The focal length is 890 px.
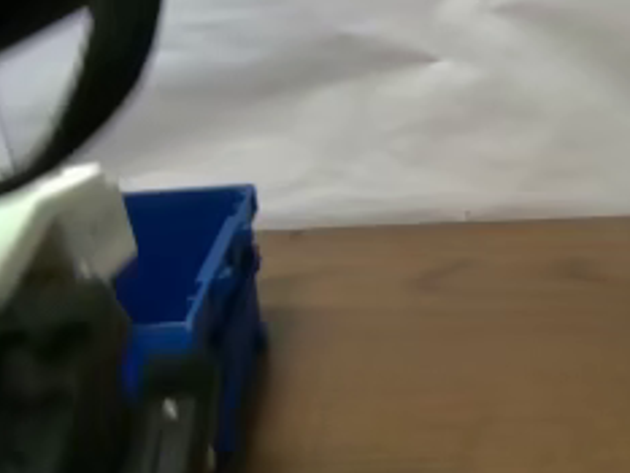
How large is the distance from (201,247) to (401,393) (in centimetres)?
14.0

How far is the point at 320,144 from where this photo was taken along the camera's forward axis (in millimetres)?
596

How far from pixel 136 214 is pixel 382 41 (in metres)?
0.188

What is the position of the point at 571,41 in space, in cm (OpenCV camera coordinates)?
(16.0, -11.9, 54.8)

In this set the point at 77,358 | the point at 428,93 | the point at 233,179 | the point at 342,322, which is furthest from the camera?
the point at 233,179

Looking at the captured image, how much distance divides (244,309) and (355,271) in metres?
0.143

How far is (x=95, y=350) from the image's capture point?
194mm

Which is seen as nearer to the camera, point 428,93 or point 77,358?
point 77,358

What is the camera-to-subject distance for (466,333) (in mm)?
480

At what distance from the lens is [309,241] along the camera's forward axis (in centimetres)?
61.0

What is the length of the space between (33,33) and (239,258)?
0.862 feet

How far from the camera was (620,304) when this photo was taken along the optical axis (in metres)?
0.489

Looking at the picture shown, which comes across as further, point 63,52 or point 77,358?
point 63,52

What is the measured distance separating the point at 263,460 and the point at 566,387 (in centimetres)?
15.1

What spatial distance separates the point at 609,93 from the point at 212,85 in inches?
9.93

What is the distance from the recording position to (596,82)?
21.92 inches

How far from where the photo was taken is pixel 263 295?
54.6 cm

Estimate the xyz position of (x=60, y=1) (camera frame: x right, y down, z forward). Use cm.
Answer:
(-4.4, -4.1, 17.0)

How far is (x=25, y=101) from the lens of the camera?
1.993ft

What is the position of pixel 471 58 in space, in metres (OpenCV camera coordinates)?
(0.099, -0.110, 0.560)

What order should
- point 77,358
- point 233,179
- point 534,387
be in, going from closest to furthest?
point 77,358, point 534,387, point 233,179

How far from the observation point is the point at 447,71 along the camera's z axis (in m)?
0.565
